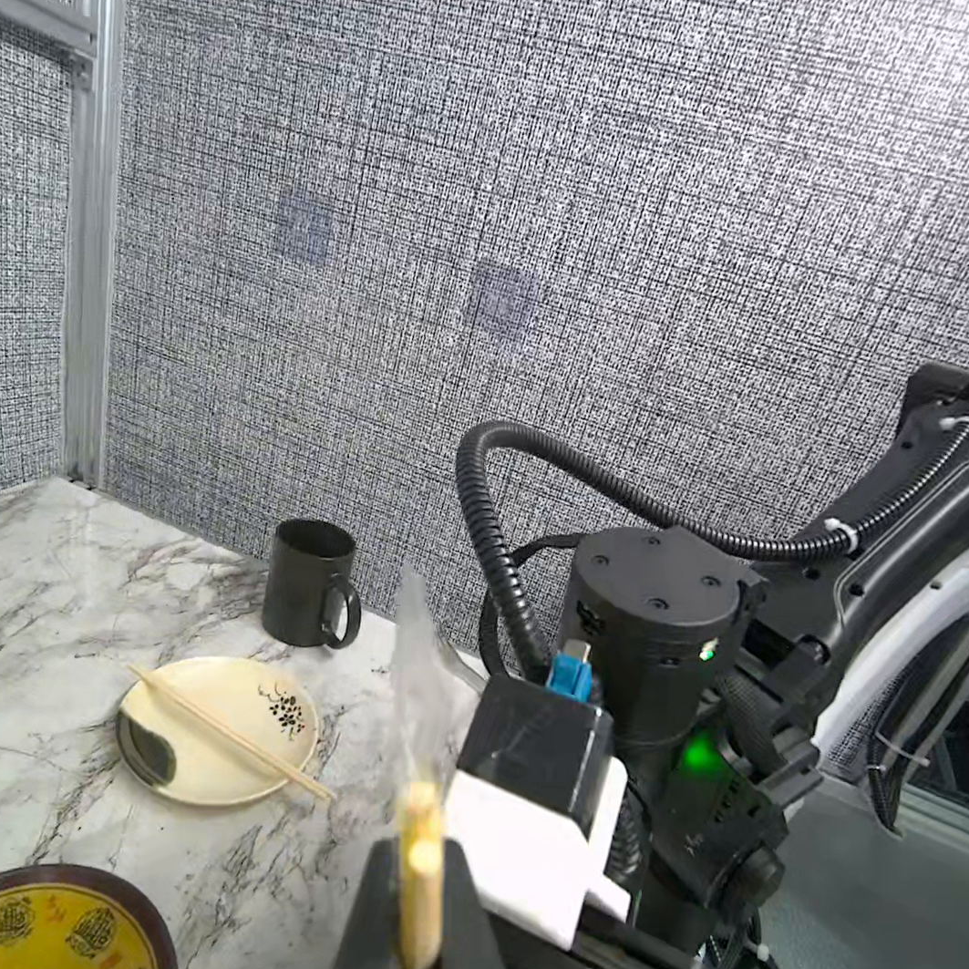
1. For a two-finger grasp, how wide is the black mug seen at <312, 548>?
about 8.0 centimeters
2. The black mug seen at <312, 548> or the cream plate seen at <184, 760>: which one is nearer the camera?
the cream plate
